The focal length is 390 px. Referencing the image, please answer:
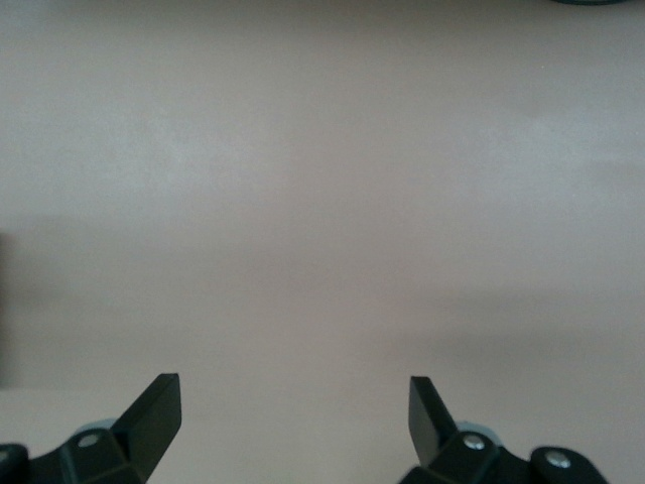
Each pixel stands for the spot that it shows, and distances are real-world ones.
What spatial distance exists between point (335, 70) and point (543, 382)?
1.895ft

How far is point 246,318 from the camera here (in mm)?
604

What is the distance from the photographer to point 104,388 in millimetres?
618

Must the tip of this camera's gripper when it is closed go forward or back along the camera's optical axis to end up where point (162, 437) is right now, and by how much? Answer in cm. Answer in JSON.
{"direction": "back", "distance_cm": 2.8}

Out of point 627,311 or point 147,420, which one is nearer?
point 147,420

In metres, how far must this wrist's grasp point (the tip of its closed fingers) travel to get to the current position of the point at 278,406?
0.500

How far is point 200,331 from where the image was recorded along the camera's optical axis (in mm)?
607

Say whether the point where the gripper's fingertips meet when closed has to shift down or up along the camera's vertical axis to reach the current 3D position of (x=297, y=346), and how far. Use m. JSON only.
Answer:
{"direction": "down", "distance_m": 0.100}

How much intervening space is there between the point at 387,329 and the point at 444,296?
101mm

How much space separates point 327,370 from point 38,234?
0.493m

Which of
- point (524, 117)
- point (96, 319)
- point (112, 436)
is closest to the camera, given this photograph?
point (112, 436)

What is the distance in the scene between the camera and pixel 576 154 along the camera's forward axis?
0.575 m

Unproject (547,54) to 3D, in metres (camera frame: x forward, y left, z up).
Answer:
(0.562, -0.324, 0.274)

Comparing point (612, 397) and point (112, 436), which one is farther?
point (612, 397)

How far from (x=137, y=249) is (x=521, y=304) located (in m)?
0.597

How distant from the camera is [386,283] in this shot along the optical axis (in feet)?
1.959

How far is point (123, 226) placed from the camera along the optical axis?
1.946 ft

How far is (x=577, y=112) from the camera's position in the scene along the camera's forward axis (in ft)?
1.867

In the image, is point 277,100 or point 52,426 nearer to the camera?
point 277,100

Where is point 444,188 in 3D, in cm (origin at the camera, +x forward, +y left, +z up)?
(58.2, -17.9, 8.3)

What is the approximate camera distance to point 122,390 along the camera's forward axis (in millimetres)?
618

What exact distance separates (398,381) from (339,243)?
0.238 m

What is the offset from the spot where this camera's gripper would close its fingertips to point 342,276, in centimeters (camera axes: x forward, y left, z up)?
(43.3, -3.7, 0.9)

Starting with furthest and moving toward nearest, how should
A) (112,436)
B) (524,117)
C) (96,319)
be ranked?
1. (96,319)
2. (524,117)
3. (112,436)

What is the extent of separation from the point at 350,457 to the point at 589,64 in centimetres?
69.9

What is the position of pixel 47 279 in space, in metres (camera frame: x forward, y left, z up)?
(0.602, 0.432, -0.056)

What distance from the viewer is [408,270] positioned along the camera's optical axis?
0.595m
